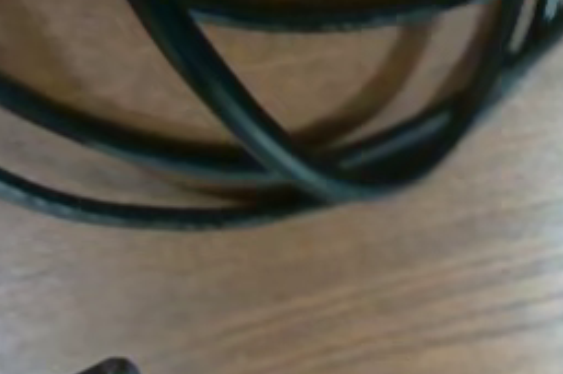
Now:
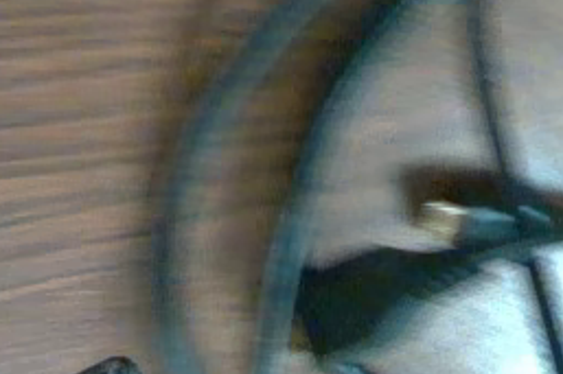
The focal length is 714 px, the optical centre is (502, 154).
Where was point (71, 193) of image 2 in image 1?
out of view
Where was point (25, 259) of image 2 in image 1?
out of view
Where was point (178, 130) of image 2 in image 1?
out of view
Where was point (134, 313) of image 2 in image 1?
out of view
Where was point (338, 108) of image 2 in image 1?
out of view
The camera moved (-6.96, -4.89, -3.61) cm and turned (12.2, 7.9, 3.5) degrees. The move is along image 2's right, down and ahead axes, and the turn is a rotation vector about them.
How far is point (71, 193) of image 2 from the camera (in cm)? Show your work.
Match in image 1: out of view, so can't triangulate
Depth: about 13.5 cm
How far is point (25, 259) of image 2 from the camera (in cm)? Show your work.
Match in image 1: out of view, so can't triangulate
Depth: about 13.5 cm
